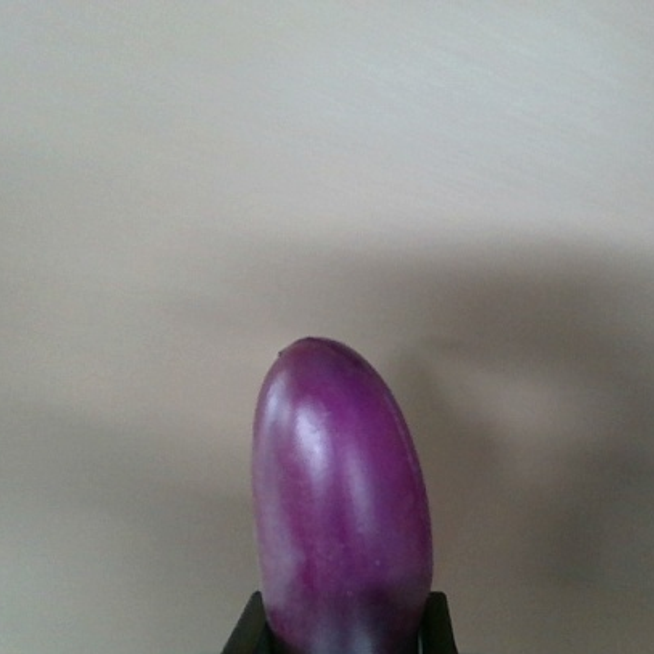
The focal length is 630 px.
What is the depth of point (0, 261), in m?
0.213
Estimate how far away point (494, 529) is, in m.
0.210
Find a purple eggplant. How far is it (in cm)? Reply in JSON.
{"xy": [343, 521], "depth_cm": 12.1}
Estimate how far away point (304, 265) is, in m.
0.195
